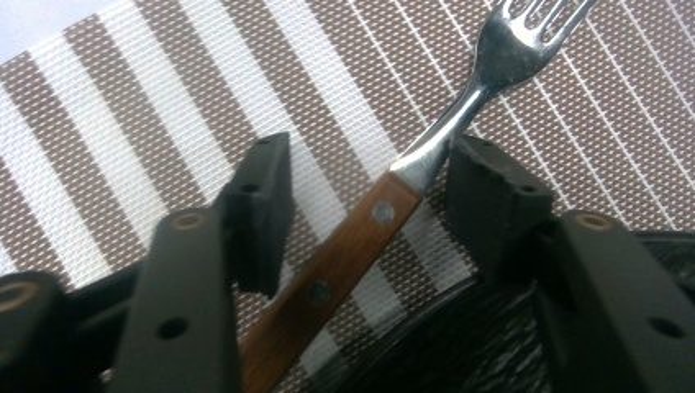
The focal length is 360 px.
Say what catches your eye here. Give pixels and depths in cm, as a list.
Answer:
- fork (386,221): 9.2 cm

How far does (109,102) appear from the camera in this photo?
107 mm

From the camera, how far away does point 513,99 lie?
4.39 inches

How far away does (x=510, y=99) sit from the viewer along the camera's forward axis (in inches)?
4.39

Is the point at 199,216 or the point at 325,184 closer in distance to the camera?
the point at 199,216

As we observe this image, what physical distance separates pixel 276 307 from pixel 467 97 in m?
0.083

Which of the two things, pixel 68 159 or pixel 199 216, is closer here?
pixel 199 216

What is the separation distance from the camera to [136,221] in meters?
0.106

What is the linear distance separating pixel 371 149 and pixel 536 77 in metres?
0.058

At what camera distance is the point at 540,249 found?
0.071m

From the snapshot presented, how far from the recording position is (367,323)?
0.107 meters

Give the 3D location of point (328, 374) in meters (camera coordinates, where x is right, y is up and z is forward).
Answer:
(-0.006, -0.053, 0.105)

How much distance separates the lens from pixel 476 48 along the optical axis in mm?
112

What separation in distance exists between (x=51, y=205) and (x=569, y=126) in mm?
161

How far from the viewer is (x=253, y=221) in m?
0.070

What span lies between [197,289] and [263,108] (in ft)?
0.225

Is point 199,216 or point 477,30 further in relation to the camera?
point 477,30

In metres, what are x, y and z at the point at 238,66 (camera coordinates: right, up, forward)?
(-0.034, 0.040, 0.109)
